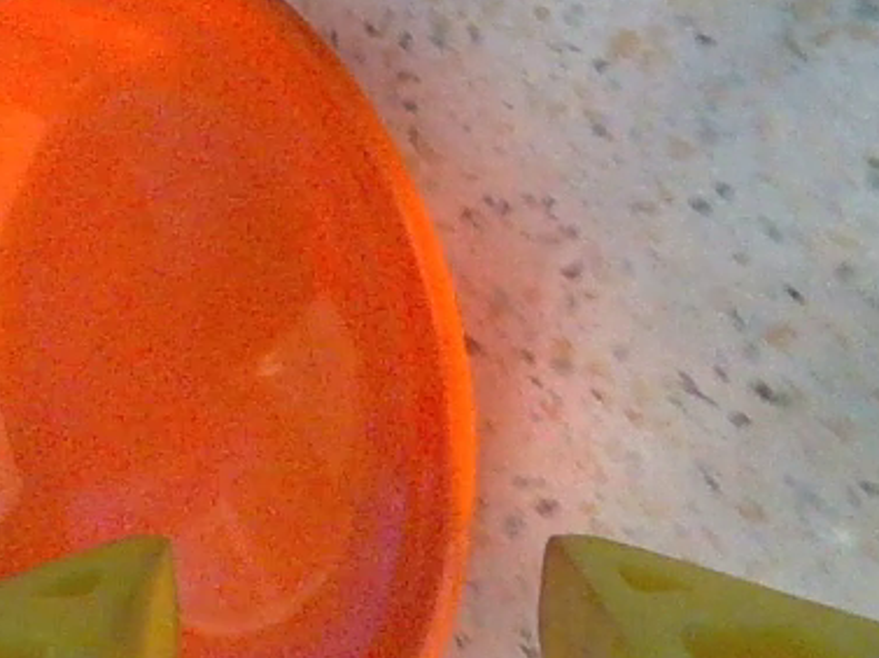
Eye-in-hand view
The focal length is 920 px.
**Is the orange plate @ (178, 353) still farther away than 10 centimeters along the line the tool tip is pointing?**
no

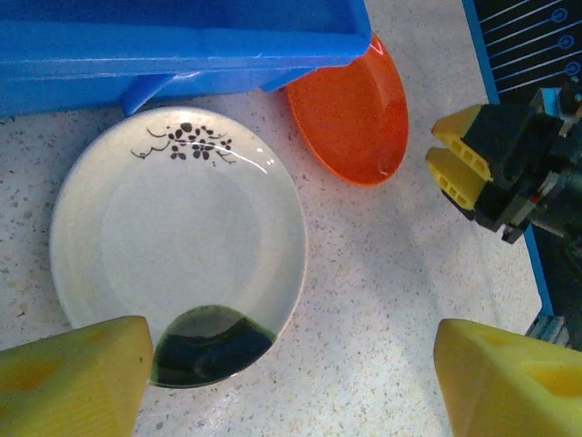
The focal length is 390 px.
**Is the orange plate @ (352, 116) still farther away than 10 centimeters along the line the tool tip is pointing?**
yes

